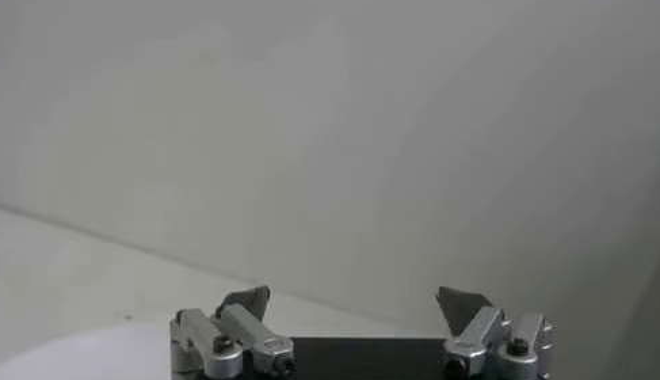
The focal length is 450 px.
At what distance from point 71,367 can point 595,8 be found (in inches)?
23.18

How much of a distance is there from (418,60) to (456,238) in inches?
8.32

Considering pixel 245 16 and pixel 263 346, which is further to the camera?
pixel 245 16

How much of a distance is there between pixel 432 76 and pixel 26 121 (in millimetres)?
485

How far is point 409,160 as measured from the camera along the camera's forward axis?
0.515 m

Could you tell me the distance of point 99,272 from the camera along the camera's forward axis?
18.72 inches

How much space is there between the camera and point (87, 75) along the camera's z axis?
52.4 cm

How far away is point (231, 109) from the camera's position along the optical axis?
517mm

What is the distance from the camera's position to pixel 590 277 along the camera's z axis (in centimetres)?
53.0

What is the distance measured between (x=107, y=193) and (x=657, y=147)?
64.9 cm

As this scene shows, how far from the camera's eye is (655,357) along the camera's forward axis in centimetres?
54.3

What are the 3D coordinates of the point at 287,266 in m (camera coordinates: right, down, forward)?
(-0.051, 0.094, 0.545)

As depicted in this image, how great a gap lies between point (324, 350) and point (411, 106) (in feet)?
1.273

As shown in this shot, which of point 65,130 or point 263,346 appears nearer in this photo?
point 263,346

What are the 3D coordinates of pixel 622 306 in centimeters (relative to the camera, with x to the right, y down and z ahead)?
(35.8, 14.2, 53.4)

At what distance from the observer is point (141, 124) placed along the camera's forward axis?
526 millimetres

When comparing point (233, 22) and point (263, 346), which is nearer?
point (263, 346)

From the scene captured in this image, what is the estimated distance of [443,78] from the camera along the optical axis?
496 mm

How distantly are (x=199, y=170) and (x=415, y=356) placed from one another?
0.425m

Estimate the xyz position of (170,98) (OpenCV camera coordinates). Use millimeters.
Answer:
(-187, -107, 521)

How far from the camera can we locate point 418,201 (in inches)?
20.57
